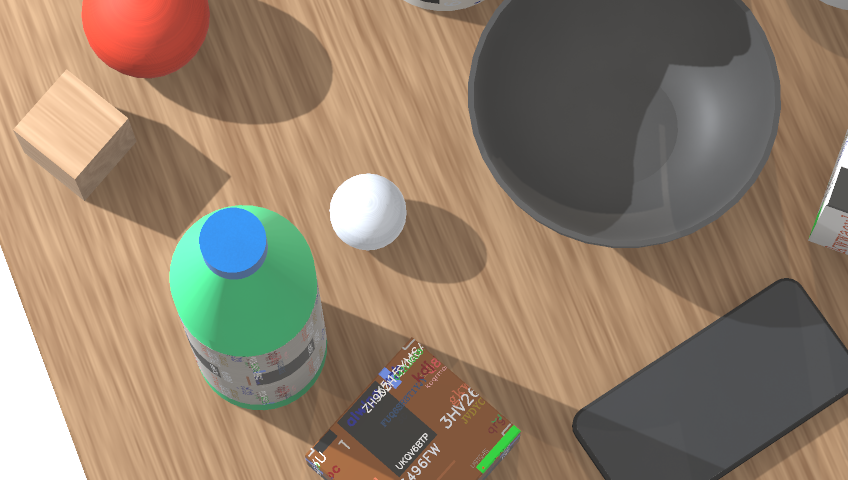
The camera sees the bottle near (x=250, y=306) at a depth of 1.3 metres.
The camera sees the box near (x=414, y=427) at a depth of 1.4 metres.
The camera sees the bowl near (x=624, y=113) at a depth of 1.5 metres.
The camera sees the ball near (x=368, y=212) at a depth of 1.5 metres.
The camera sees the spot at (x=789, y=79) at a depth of 1.5 metres.
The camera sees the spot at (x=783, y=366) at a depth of 1.5 metres.
